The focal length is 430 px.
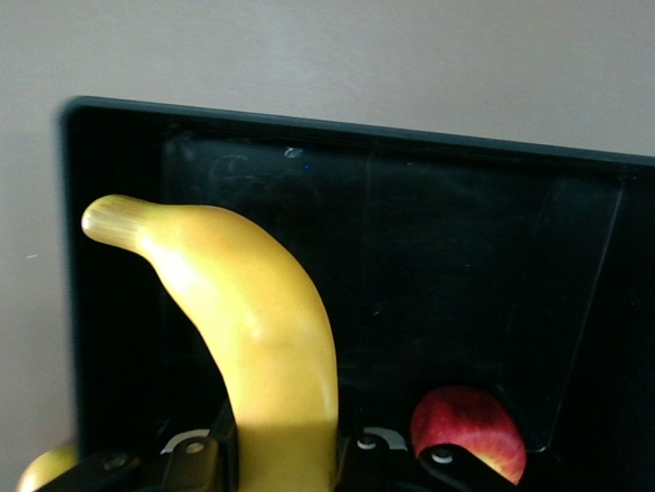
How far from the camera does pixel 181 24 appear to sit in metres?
0.256

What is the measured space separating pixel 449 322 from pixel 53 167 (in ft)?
0.946

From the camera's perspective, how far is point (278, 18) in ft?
0.842

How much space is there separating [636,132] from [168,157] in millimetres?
302

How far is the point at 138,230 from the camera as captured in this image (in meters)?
0.140

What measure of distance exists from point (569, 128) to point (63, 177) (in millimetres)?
288

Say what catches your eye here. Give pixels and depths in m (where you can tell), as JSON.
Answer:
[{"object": "yellow banana", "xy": [254, 322], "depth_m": 0.123}, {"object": "box wall", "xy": [295, 124]}]

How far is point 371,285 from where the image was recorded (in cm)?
30.3

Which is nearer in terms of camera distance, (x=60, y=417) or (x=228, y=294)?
(x=228, y=294)

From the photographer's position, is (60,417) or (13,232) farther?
(60,417)

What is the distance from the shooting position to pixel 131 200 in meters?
0.148

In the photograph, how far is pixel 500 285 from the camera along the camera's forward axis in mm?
306

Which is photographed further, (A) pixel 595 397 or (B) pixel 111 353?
(A) pixel 595 397

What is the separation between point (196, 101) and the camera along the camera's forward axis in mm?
268

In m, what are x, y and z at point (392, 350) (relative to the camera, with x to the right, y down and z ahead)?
(0.048, 0.076, 0.317)

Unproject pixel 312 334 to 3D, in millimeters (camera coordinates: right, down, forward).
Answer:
(-5, 27, 130)

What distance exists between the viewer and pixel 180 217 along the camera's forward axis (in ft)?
0.452

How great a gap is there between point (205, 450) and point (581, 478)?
304mm
